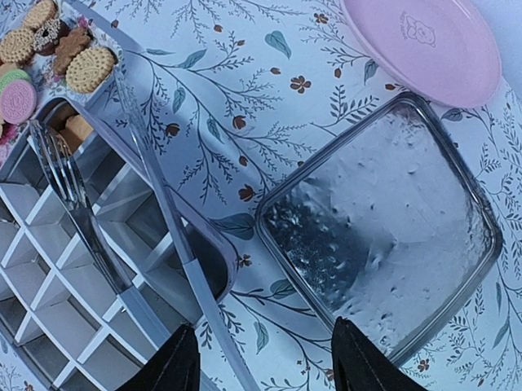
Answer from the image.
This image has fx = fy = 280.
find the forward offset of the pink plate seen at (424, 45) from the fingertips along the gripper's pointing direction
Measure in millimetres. About 203 millimetres
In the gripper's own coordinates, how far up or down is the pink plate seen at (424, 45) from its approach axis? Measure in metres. Up: 0.130 metres
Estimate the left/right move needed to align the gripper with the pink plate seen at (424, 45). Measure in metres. Right: 0.165 metres
